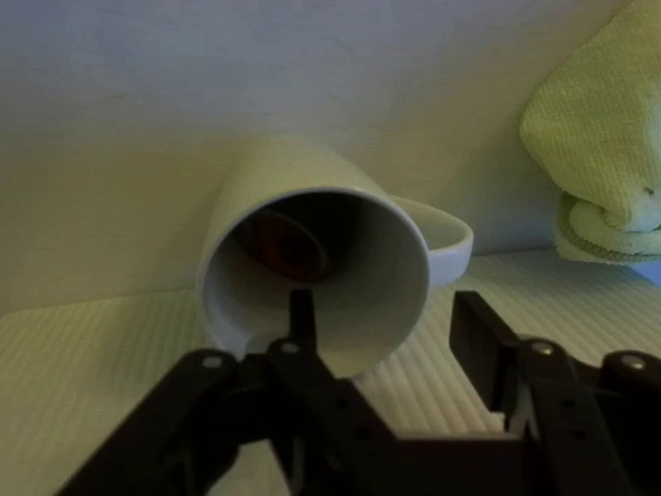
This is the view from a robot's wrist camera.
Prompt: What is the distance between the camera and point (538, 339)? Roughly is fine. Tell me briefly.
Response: About 5 in.

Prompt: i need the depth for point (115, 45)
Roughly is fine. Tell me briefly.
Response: That's 9 in.

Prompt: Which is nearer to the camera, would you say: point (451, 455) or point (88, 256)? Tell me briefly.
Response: Point (451, 455) is closer.

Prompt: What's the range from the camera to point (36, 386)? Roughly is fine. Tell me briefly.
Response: 9 in.

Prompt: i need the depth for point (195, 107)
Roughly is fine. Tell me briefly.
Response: About 10 in from the camera.

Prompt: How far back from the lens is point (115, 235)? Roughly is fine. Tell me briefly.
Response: It's about 10 in away.

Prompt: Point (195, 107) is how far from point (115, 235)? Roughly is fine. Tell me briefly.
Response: My estimate is 3 in.

